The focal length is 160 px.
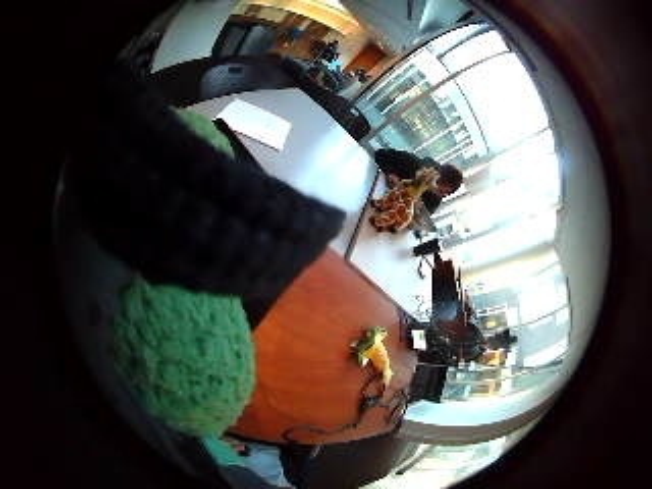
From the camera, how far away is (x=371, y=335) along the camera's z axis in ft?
1.516

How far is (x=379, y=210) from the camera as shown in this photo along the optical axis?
0.723m

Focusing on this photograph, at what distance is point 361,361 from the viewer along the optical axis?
415mm

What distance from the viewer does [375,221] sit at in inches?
26.59

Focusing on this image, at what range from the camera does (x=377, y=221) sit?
0.672m

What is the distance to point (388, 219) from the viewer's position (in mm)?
658

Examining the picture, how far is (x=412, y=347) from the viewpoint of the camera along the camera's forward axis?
61.9cm

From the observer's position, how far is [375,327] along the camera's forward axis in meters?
0.493
